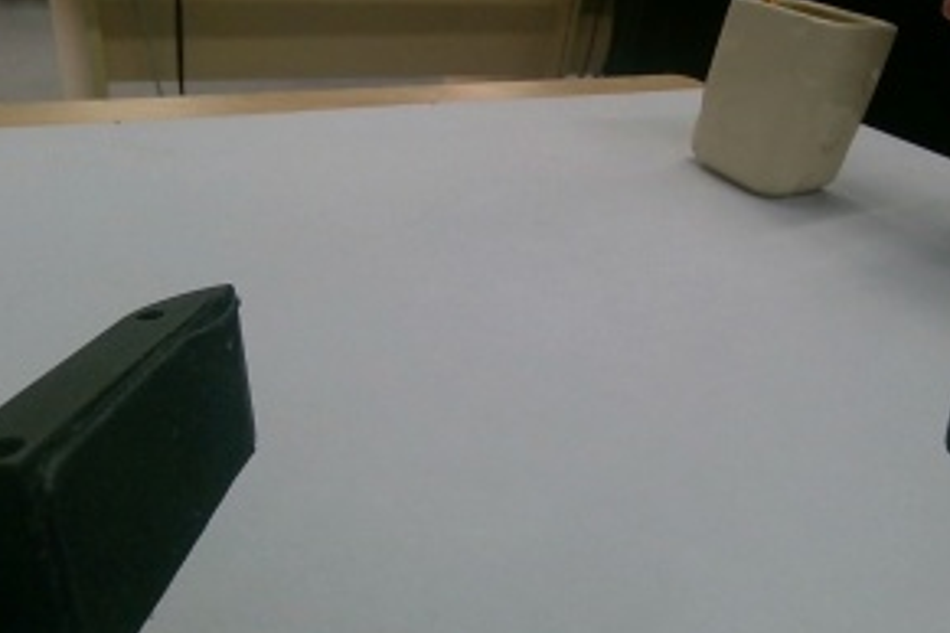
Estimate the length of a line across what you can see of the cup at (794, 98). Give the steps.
Physical size ≈ 9.9 cm
Opposite edges: (708, 70), (860, 120)
Size in the image = √((860 - 708)² + (120 - 70)²) = 160 px
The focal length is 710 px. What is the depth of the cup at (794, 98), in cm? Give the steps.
Distance from the camera = focal length × physical size / size in the image = 710 × 9.9 / 160 = 43.9 cm
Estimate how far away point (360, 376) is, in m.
0.241
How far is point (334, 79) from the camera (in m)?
1.678
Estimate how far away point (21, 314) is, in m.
0.237
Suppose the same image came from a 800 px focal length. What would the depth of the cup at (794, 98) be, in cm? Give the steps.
Distance from the camera = focal length × physical size / size in the image = 800 × 9.9 / 160 = 49.5 cm
